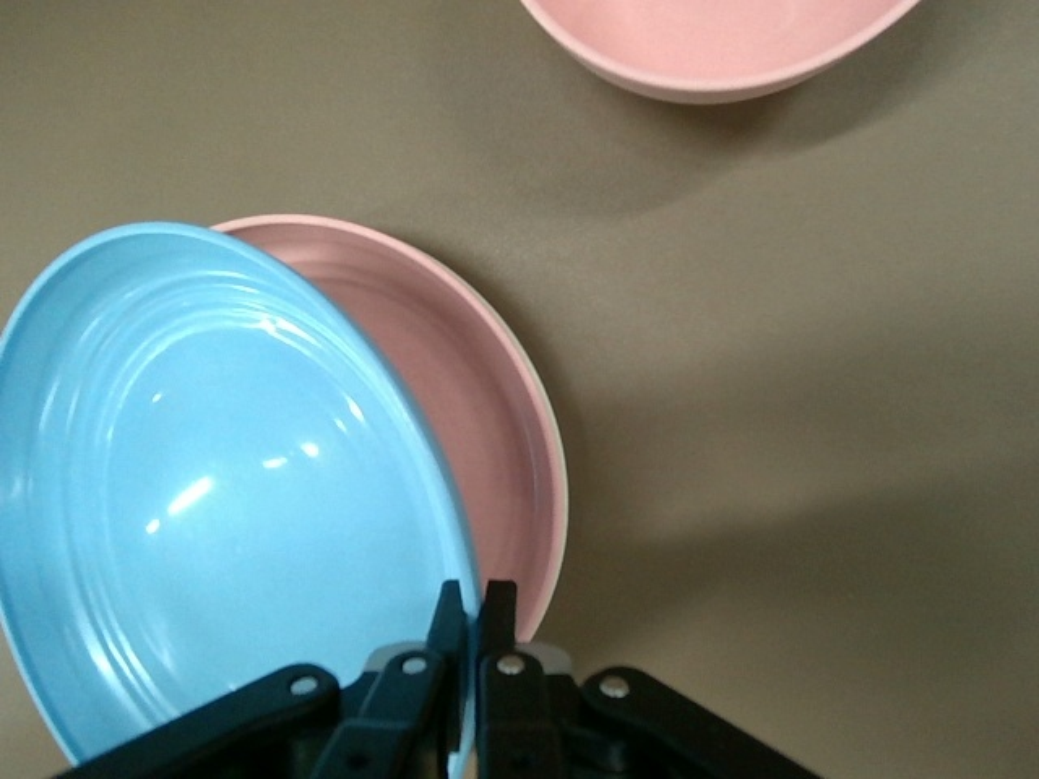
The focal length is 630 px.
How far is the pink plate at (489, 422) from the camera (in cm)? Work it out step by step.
Actual span: about 14.5 cm
Edges: (316, 216), (564, 550)
Apparent span = sqrt((564 - 316)^2 + (550 - 216)^2) = 416 px
Distance = focal length * actual span / apparent span = 630 * 14.5 / 416 = 22.0 cm
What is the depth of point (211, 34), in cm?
26.1
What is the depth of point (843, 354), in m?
0.218
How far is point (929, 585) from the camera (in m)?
0.217
